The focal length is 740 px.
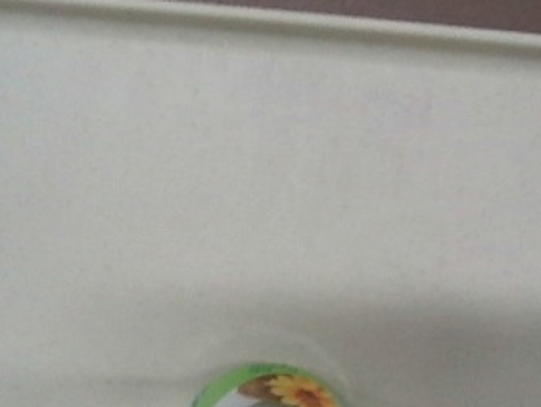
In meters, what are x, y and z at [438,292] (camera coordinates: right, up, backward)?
(0.050, -0.027, -0.217)

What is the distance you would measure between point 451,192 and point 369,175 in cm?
2.5

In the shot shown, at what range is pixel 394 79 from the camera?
21.6 cm

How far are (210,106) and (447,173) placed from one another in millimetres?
73

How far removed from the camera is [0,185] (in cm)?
22.7

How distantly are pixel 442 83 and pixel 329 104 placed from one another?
0.033 metres

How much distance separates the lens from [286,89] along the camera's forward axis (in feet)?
0.717

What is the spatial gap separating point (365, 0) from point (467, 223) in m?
0.072

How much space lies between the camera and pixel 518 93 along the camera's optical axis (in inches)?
8.37

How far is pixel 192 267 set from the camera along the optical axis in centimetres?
22.3

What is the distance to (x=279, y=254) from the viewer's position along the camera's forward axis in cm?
22.1

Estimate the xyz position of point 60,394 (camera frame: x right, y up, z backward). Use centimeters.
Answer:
(-6.4, -5.9, -22.8)

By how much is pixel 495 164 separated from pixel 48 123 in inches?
5.22

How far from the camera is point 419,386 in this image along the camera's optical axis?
21.8cm

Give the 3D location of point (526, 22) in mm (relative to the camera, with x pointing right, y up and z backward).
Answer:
(75, 53, -213)

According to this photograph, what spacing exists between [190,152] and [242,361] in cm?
6.5

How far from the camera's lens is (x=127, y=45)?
22.2cm

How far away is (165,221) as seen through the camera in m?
0.223
